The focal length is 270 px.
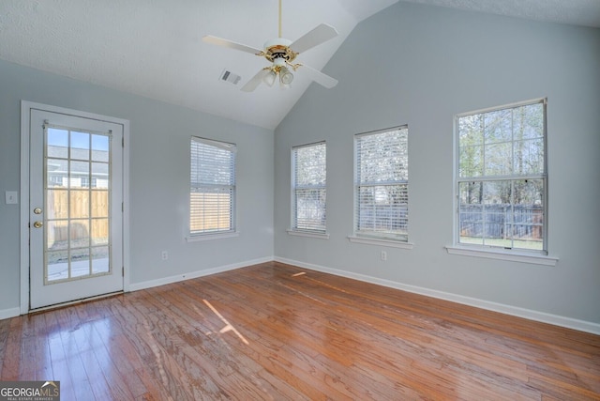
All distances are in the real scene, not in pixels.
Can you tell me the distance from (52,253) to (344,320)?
338cm

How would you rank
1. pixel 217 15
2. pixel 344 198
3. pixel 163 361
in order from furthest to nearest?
pixel 344 198 > pixel 217 15 > pixel 163 361

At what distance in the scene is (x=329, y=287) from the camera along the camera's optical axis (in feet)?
12.6

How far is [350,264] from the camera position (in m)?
4.30

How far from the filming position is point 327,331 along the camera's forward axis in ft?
8.39

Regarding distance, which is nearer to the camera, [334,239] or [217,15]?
[217,15]

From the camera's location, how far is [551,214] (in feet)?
8.84

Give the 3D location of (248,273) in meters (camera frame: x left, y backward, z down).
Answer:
(0.86, -4.55, 1.23)

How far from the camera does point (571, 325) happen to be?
103 inches

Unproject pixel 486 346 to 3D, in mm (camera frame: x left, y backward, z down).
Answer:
(-1586, -2314, 1239)

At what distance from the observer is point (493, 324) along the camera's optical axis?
2.71 metres

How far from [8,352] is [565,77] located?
18.0 feet

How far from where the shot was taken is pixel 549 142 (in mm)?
2695

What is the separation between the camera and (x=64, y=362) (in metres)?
2.08

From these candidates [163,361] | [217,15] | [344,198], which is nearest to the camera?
[163,361]

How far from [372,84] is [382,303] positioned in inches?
119

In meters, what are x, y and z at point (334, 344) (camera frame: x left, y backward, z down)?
(-0.29, -2.34, 1.23)

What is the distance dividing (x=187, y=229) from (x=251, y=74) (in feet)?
8.39

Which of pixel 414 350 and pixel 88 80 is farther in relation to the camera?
pixel 88 80

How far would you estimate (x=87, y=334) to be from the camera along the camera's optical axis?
2.51 metres

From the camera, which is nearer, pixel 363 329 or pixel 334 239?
pixel 363 329

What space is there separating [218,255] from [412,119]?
3.68m

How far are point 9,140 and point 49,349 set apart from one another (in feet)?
7.21
